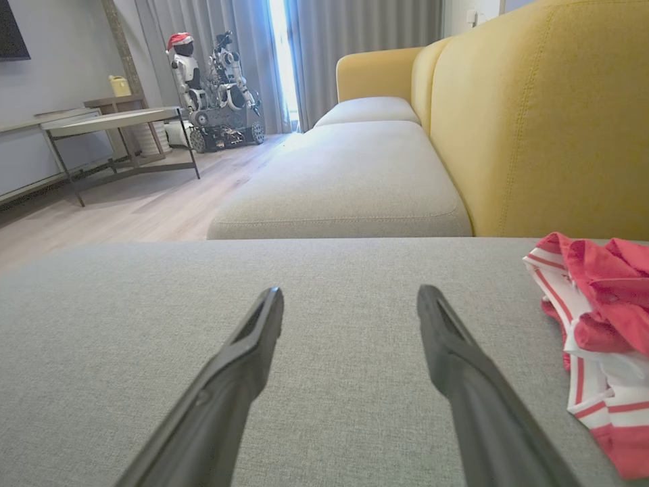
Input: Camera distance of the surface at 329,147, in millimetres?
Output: 1110 mm
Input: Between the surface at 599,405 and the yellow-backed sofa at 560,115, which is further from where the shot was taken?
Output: the yellow-backed sofa at 560,115
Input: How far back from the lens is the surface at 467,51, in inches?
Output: 33.1 in
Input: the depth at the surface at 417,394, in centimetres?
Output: 22.9 cm
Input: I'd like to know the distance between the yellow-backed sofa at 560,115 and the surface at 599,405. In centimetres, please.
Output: 44.3 cm
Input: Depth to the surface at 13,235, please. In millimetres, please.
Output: 1824 mm
